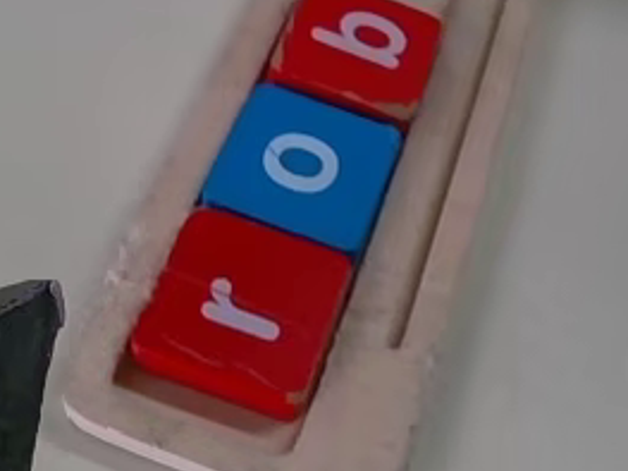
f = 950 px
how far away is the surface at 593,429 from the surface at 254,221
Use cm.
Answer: Measured point to point, the surface at 254,221 and the surface at 593,429 are 7.3 cm apart.
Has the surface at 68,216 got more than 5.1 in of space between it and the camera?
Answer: Yes.
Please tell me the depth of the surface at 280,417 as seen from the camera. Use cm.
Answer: The depth of the surface at 280,417 is 15.8 cm.
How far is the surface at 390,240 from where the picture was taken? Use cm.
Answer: The surface at 390,240 appears at a camera distance of 18.2 cm.
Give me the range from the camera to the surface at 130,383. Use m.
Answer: The estimated depth of the surface at 130,383 from the camera is 0.156 m.
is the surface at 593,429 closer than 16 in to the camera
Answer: Yes.
